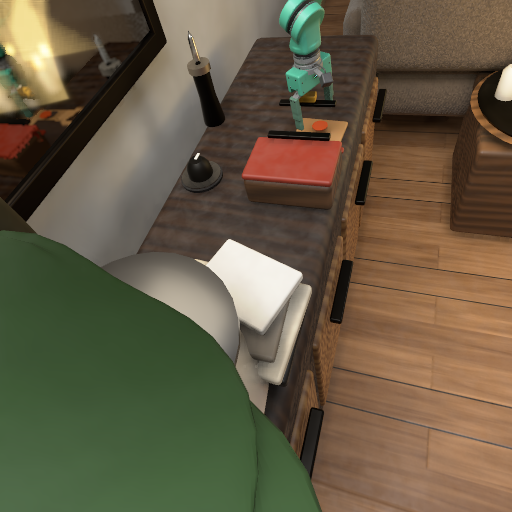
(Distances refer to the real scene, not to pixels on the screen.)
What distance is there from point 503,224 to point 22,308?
184.9 cm

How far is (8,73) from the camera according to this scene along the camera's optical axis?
2.447 ft

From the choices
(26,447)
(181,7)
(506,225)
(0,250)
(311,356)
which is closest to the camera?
(26,447)

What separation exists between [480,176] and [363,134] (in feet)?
1.745

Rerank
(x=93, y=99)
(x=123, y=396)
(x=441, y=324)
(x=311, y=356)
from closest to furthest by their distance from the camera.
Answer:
(x=123, y=396) → (x=311, y=356) → (x=93, y=99) → (x=441, y=324)

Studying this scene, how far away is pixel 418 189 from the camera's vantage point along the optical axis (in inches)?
76.09

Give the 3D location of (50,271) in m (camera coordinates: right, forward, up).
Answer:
(-0.104, 0.196, -0.008)

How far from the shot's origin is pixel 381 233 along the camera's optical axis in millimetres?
1817

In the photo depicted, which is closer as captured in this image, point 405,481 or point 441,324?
point 405,481

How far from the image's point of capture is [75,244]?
3.392 ft

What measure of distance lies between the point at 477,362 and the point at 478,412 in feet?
0.587

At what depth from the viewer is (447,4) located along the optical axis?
4.638 feet

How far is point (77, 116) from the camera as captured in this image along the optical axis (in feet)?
3.066

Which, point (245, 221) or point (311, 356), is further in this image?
point (245, 221)

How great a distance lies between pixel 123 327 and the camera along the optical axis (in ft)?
0.626

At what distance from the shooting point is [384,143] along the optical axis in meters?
2.166

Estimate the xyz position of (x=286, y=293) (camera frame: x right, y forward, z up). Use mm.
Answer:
(55, 704, -68)

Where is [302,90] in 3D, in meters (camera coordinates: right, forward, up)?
(0.112, 0.939, 0.399)

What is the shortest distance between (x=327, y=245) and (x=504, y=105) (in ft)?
3.422

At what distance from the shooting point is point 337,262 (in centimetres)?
101.5

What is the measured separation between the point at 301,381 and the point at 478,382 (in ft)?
2.996

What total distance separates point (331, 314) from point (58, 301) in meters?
0.800

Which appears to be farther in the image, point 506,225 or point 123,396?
point 506,225
